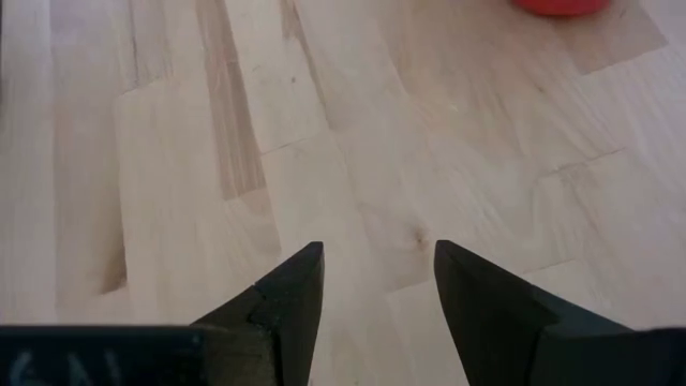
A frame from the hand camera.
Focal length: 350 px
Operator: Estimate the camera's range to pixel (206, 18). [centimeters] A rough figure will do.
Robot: 24cm
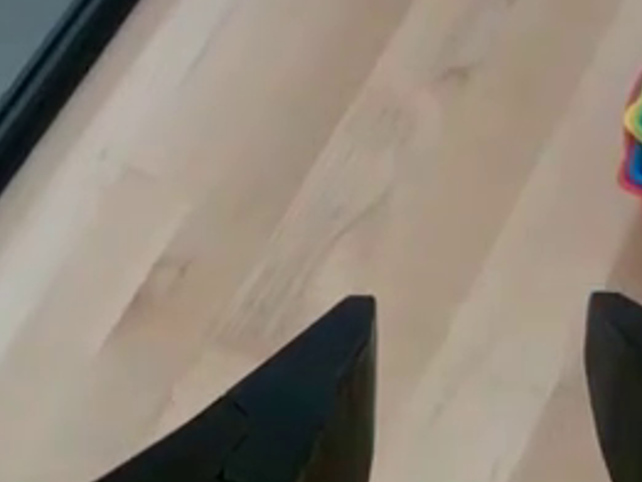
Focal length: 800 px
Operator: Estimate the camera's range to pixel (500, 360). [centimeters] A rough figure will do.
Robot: 29cm
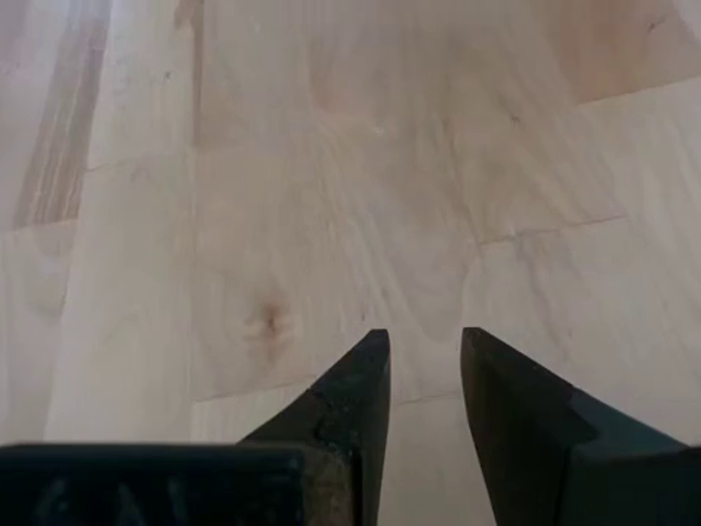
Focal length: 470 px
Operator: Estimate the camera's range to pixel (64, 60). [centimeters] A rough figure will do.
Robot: 22cm
